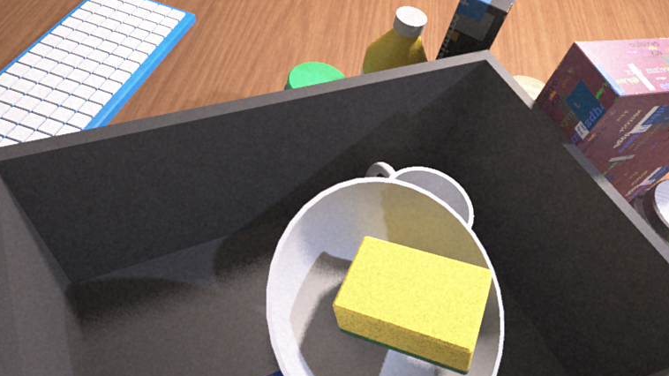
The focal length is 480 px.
[request] What's the camera depth reading for the sponge located at 413,303? Reply in plain English.
[reply] Depth: 29.3 cm.
[request] Which would the camera see as farther away: the keyboard located at 72,72 or the bowl located at 349,360? Reply in plain English.
[reply] The keyboard is further.
[request] Where along the depth axis is the spot at 382,214, counting from the camera? Reply in plain English.
[reply] Estimated at 35.6 cm.
